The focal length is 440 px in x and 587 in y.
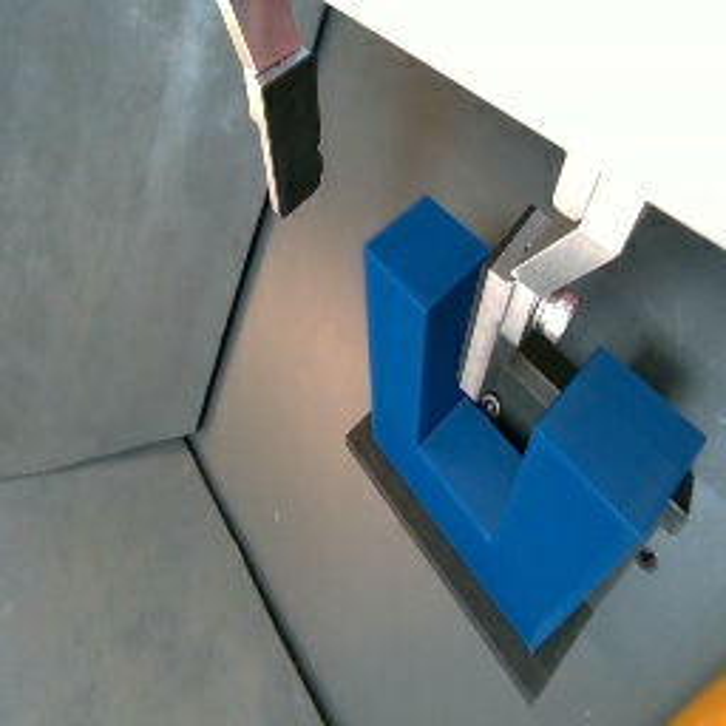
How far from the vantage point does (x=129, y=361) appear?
35.6 cm

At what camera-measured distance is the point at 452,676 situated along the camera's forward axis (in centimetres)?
23.8

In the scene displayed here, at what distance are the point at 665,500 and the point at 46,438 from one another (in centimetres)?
44.3

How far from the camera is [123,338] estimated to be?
349mm

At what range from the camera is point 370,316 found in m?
0.167

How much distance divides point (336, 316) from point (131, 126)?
0.561ft

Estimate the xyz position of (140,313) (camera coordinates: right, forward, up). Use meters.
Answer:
(-0.167, 0.342, 0.029)

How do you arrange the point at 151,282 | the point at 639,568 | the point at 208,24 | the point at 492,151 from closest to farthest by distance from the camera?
the point at 639,568
the point at 492,151
the point at 208,24
the point at 151,282

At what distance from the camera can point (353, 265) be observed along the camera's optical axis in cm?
27.3

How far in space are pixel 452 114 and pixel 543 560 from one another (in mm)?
169

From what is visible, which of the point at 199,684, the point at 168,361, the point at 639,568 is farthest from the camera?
the point at 168,361

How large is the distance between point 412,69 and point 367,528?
0.662 ft

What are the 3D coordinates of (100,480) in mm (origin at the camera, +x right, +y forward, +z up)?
(-224, 387, -78)

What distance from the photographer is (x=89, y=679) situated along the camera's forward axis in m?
0.317

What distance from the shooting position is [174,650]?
320 mm

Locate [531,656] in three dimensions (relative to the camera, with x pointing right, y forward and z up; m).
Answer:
(0.072, 0.180, -0.090)

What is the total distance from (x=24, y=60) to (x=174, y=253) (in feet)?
0.416

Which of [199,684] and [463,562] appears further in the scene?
[199,684]

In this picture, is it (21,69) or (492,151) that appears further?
(21,69)

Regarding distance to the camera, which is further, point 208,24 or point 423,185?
point 208,24

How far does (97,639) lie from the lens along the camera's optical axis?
329 millimetres

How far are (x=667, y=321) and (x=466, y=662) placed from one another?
0.157 meters

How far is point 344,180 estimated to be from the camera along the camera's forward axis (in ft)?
0.904
